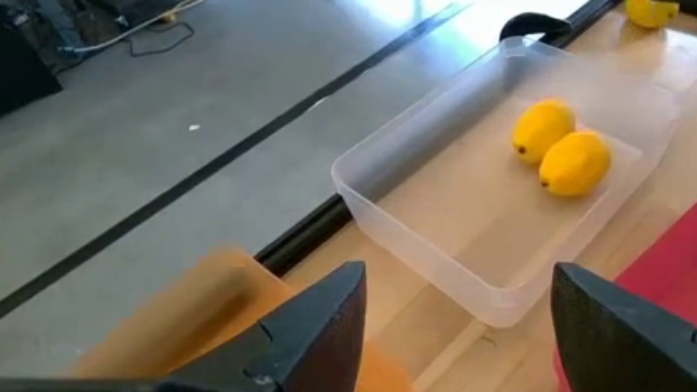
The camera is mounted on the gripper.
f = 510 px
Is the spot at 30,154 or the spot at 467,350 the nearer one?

spot at 467,350

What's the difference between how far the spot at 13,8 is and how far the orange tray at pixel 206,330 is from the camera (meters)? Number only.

2.11

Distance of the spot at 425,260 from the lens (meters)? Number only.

0.37

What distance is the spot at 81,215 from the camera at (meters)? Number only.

1.89

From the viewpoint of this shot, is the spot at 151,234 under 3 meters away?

yes

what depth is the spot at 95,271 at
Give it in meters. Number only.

1.69

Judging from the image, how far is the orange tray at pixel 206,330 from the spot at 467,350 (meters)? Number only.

0.19

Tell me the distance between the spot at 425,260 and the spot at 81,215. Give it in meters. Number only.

1.82

